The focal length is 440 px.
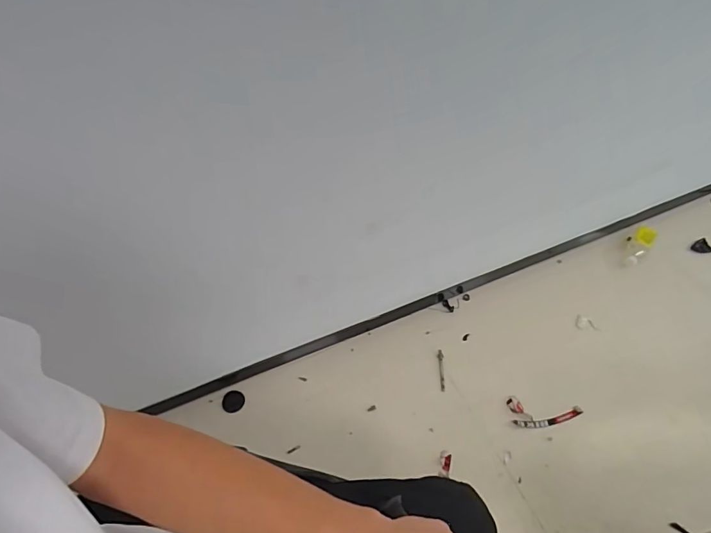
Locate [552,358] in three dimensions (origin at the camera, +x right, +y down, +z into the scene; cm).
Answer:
(50.2, 23.5, 112.0)

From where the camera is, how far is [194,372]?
1025 mm

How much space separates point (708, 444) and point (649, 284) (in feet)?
1.491

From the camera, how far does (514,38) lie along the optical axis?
610 mm

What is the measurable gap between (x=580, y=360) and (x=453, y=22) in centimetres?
93.1

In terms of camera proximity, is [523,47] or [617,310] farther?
[617,310]

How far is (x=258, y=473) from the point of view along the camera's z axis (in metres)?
0.347

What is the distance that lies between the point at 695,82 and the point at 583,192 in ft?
1.036

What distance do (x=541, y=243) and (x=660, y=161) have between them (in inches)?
14.28

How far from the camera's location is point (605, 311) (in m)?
1.185

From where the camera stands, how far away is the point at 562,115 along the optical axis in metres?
0.883

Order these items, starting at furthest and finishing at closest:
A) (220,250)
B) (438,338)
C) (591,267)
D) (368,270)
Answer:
(591,267)
(438,338)
(368,270)
(220,250)

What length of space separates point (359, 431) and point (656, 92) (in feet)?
3.275

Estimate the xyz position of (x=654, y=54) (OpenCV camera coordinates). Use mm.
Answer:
(555, -395, 819)

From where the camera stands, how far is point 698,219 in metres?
1.385

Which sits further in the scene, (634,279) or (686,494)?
(634,279)

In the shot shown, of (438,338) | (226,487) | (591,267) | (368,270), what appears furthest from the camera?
(591,267)

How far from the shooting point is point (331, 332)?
1.136 metres

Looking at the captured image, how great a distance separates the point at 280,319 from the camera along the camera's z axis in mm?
1011

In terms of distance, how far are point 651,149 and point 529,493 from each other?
885 mm

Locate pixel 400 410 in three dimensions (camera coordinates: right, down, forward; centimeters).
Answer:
(10.8, 34.9, 105.4)

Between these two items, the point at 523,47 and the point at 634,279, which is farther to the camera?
the point at 634,279

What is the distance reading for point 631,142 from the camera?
1046 mm
